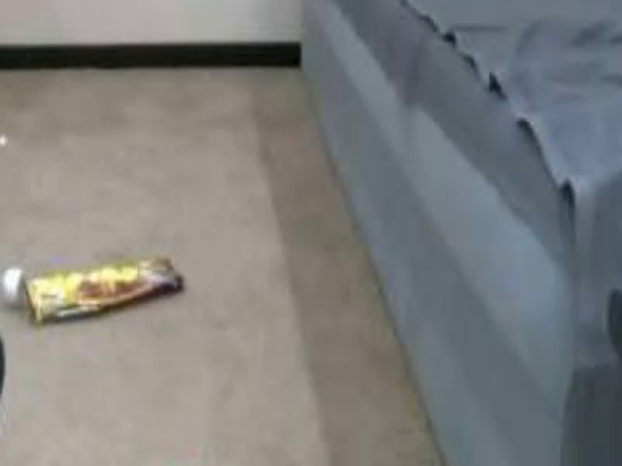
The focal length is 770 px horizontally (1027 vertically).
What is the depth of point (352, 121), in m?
1.069
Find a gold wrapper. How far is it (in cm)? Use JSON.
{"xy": [81, 293], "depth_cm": 98.5}
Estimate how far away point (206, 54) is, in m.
1.908
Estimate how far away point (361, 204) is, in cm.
105.8
